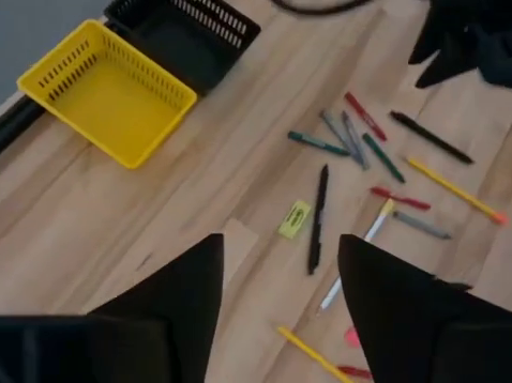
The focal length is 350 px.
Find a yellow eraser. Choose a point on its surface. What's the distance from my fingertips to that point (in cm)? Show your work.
Where the fingertips would meet: pixel (288, 254), depth ≈ 11.0 cm
Yellow eraser: pixel (295, 217), depth ≈ 43.3 cm
Ahead = object depth - fingertip depth = 43.3 - 11.0 = 32.3 cm
Right of the fingertips ≈ 3.8 cm
Down from the fingertips ≈ 1.1 cm
Distance = √(ahead² + right² + down²) = √(32.3² + 3.8² + 1.1²) = 32.5 cm
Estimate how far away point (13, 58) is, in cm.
124.8
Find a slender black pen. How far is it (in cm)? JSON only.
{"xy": [314, 253], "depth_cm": 42.3}
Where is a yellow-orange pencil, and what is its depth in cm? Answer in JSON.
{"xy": [295, 340], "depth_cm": 39.1}
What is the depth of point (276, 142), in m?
0.453
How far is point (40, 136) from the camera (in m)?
0.393
